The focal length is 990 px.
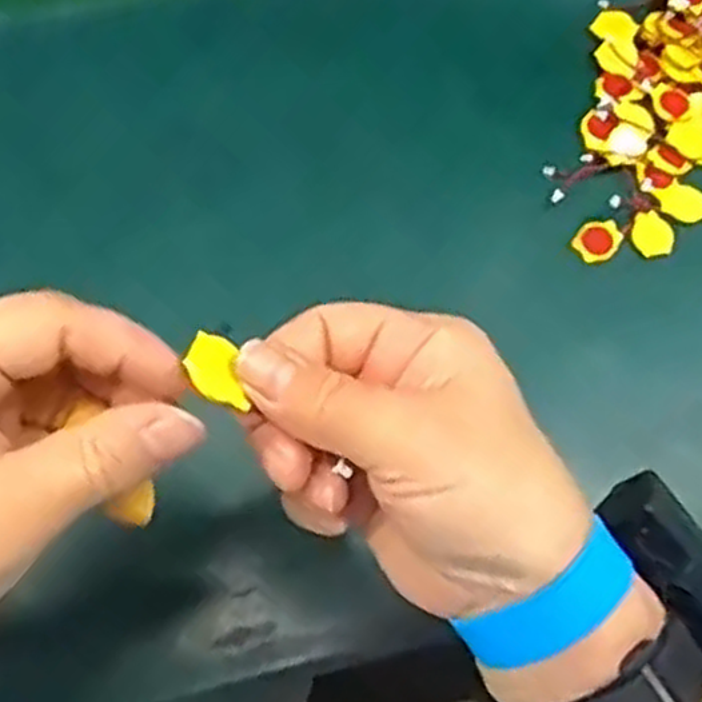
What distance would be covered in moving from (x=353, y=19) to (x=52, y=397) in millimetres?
301

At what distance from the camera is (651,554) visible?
31.0 cm

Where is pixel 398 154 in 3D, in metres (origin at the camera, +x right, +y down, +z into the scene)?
(0.023, -0.098, 0.492)

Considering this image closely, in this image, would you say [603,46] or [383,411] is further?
[603,46]

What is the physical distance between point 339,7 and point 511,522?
332mm

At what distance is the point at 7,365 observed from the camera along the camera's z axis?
0.256 metres

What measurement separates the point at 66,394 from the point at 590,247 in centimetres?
29.3

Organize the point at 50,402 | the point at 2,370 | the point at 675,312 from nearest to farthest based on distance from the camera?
the point at 2,370 → the point at 50,402 → the point at 675,312

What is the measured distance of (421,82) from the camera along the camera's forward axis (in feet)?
1.650

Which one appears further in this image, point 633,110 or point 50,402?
point 633,110

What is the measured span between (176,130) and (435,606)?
0.930 ft

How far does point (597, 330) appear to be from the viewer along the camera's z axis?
48.1 cm

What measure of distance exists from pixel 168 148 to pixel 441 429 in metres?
0.270

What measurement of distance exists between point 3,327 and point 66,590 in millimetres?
194

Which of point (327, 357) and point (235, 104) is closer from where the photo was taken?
point (327, 357)

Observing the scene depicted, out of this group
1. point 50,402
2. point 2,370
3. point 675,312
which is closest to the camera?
point 2,370

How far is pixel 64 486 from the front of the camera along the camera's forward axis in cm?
25.8

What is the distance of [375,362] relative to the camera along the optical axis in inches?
11.92

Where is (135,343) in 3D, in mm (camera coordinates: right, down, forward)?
(-60, -2, 274)

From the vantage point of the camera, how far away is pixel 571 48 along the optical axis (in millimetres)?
526

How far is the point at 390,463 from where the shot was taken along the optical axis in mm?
272

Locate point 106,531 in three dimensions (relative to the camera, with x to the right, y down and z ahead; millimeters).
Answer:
(-105, 77, 419)

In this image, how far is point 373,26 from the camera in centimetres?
50.9
